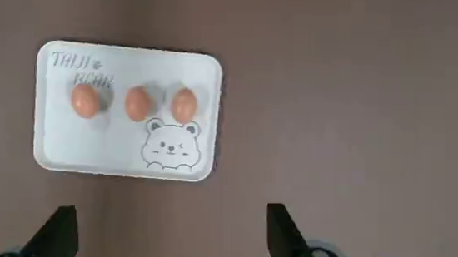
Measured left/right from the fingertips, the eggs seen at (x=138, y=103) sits 8.0 centimeters left.
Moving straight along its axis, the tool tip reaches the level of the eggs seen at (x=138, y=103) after 37.0 centimeters.
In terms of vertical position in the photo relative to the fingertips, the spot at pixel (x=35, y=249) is further down.
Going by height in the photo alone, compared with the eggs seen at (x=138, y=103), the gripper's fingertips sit lower.
